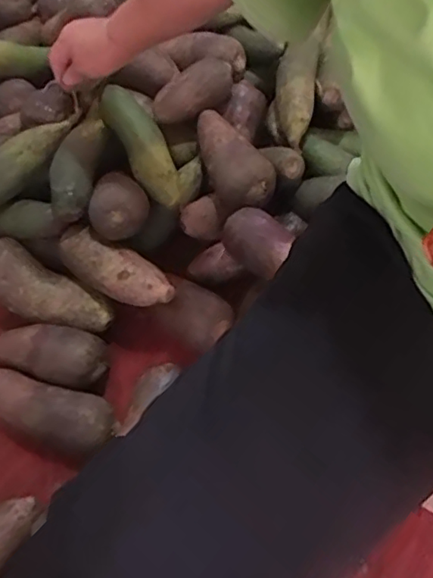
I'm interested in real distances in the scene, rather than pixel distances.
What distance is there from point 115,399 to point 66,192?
0.259 meters

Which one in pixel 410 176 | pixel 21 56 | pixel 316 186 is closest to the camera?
pixel 410 176

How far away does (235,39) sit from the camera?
83.8 centimetres

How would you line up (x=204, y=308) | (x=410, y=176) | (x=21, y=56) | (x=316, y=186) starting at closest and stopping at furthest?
(x=410, y=176) < (x=204, y=308) < (x=316, y=186) < (x=21, y=56)

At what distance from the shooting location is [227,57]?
833mm

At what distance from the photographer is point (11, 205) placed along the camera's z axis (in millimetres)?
772

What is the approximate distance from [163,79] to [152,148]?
14.3 cm

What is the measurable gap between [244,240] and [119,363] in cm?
22.1

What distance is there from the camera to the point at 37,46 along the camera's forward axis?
940 millimetres

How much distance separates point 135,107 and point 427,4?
0.610m

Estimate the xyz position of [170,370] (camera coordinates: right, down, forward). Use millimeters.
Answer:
(-52, 93, 685)

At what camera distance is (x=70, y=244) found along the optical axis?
73.9 cm

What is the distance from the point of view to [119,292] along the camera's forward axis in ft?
2.370

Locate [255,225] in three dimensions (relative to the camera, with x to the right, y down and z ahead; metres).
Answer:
(0.046, -0.076, 0.705)

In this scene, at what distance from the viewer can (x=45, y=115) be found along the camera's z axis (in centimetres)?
80.2

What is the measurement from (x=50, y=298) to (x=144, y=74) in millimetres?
344

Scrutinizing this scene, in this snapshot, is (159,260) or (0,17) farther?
(0,17)

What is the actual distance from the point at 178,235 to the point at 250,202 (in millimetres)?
121

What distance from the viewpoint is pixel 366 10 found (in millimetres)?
254

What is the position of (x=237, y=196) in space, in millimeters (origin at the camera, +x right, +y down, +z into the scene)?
(26, -114, 730)

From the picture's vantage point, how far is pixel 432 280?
0.364 m

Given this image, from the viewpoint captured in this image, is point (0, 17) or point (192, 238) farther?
point (0, 17)
